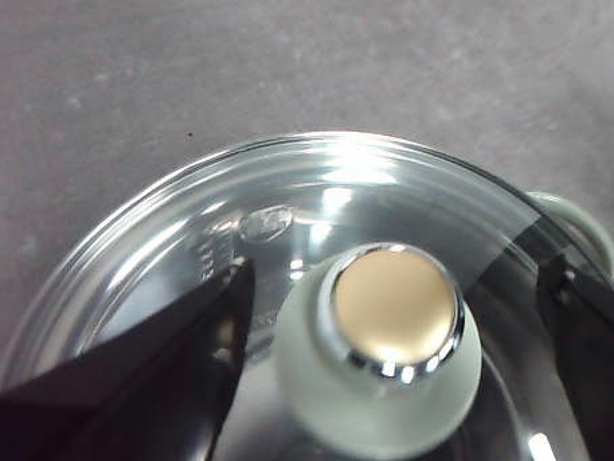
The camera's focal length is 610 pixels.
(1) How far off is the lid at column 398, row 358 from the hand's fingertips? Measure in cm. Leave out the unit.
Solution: 5.5
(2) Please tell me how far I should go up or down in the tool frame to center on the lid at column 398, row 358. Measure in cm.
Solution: 4.6 down
